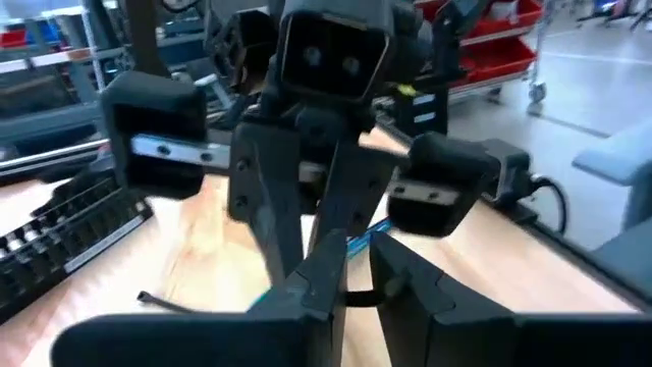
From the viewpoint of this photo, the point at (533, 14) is 92.3 in away.
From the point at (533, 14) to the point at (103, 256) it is 115.6 in.
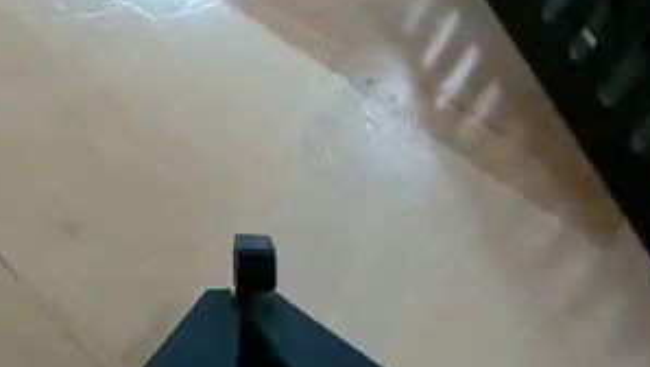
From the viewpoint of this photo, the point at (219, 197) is 5.8 in away.
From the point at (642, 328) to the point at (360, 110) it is 3.0 in.
